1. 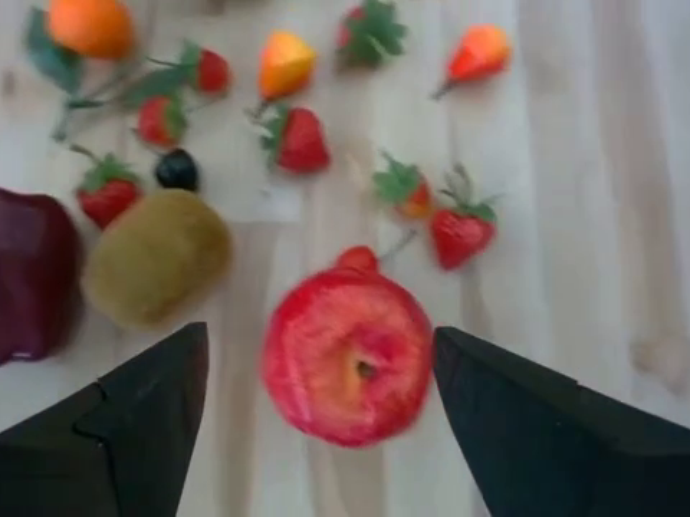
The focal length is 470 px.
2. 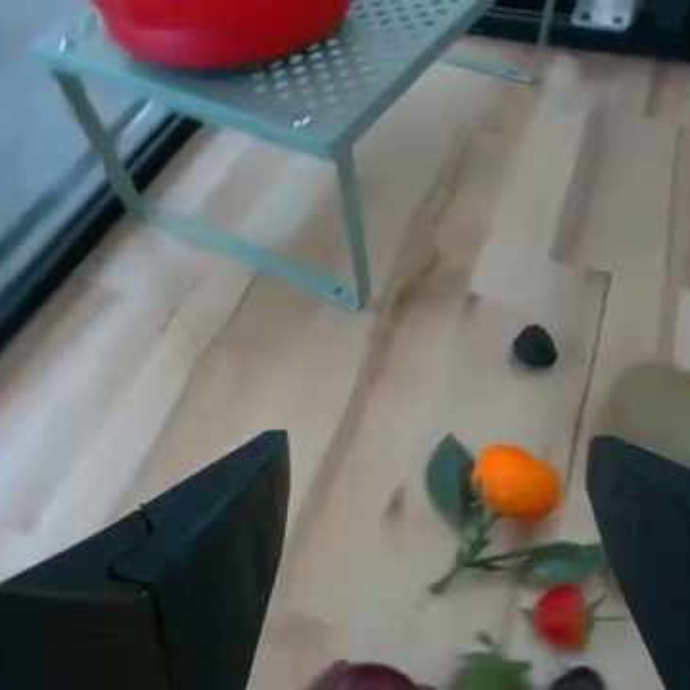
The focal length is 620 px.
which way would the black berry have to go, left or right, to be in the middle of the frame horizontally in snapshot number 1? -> right
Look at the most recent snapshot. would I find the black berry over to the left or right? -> right
